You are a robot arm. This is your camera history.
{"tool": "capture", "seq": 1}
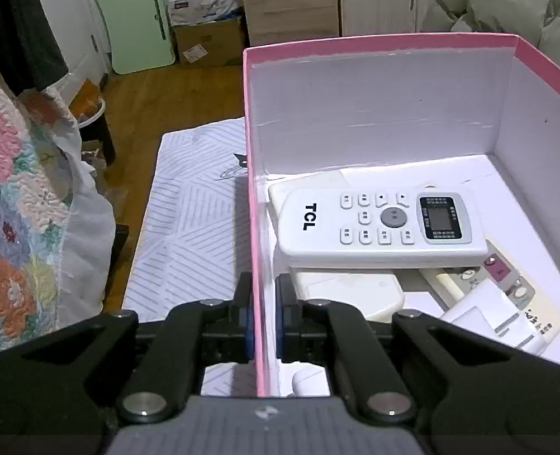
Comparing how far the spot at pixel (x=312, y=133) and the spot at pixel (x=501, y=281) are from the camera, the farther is the spot at pixel (x=312, y=133).
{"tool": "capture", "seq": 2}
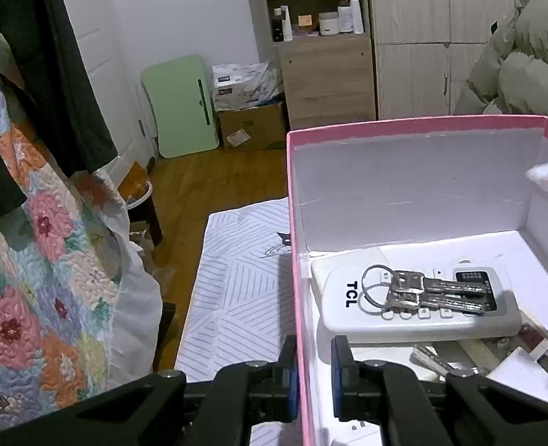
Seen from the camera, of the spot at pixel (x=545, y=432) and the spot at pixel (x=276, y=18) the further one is the spot at pixel (x=276, y=18).
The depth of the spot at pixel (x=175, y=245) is 1603 mm.
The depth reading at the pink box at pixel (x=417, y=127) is 255 mm.
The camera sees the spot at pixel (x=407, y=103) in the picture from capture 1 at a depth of 276 mm.
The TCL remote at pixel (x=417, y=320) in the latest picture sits 207 mm from the camera.
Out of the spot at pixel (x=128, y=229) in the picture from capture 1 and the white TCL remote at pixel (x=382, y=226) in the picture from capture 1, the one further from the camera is the spot at pixel (x=128, y=229) in the picture from capture 1.
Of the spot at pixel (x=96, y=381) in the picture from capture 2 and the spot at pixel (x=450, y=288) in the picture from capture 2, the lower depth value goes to the spot at pixel (x=450, y=288) in the picture from capture 2.
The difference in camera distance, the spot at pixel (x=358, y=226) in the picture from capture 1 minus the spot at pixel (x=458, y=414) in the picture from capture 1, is 174 mm.
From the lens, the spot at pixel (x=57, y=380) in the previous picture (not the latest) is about 63 mm away.
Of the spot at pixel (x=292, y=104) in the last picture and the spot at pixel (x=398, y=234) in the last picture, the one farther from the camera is the spot at pixel (x=292, y=104) in the last picture.
